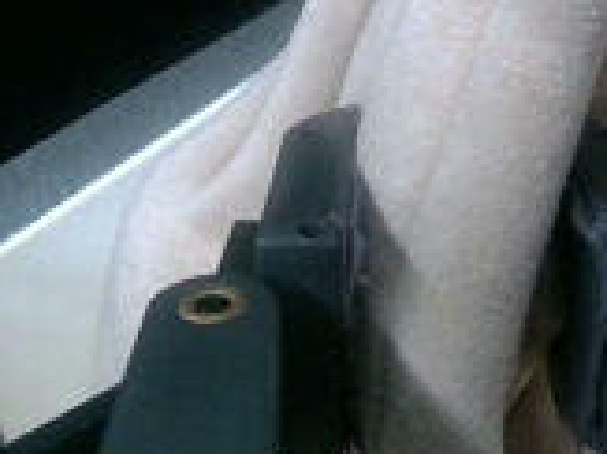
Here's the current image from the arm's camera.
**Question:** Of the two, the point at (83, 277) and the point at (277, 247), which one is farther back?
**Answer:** point at (83, 277)

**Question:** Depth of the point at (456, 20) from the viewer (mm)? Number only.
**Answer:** 82

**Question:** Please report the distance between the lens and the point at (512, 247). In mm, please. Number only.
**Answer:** 80

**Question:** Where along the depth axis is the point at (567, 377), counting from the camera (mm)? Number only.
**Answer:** 87

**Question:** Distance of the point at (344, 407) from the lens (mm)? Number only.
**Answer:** 83

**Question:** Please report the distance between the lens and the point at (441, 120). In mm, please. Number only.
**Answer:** 82

